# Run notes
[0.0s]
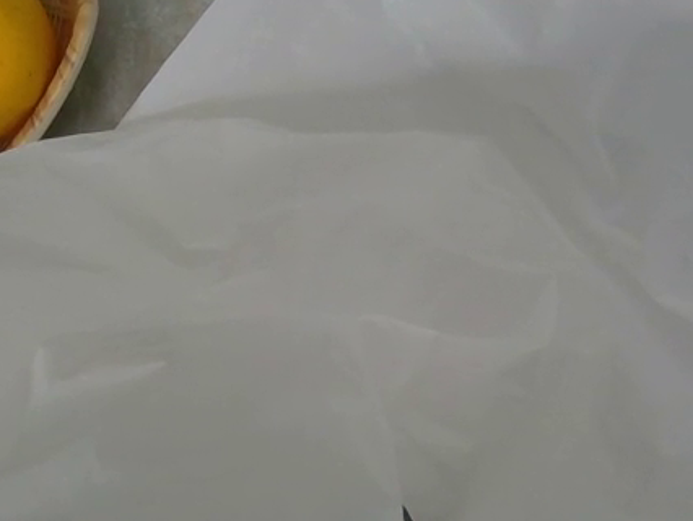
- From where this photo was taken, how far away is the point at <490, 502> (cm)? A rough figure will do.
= 19
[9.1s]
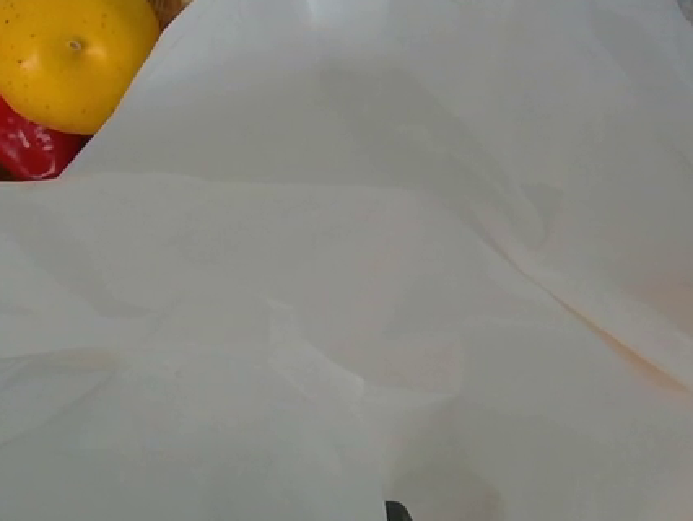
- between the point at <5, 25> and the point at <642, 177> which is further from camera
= point at <5, 25>
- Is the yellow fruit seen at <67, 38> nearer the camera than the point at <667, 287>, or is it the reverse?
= point at <667, 287>
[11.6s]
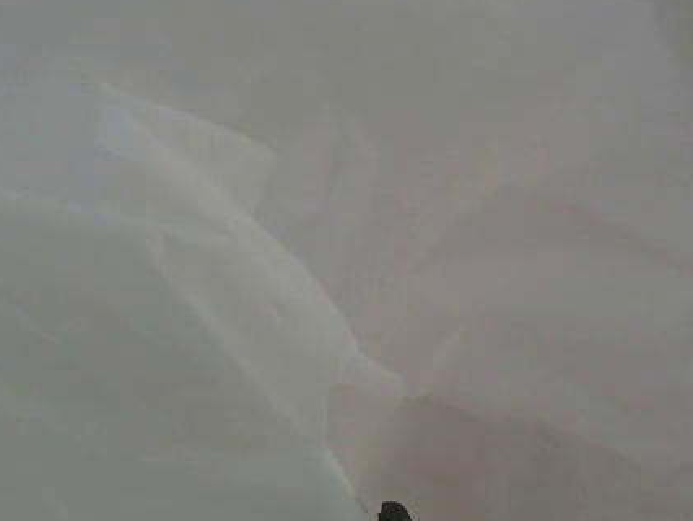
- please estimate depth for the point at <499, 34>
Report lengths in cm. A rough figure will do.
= 25
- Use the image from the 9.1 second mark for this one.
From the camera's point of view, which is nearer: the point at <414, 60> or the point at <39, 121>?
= point at <414, 60>
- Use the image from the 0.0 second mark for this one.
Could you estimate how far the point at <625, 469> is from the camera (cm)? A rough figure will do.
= 19
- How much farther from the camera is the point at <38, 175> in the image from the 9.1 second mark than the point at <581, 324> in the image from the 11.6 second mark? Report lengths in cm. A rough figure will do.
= 13
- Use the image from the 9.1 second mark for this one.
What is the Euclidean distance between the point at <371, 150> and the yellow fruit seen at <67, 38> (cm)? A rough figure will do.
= 14
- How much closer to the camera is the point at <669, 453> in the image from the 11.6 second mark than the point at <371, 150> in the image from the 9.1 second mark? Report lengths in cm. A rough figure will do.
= 5
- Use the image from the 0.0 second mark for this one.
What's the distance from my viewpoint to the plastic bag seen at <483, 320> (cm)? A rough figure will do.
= 21
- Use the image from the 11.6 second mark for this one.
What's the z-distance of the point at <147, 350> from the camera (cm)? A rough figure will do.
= 21
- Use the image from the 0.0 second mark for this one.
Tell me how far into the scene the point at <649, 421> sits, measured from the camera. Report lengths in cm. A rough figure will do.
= 19
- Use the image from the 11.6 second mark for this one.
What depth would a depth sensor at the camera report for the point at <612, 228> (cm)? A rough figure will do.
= 21
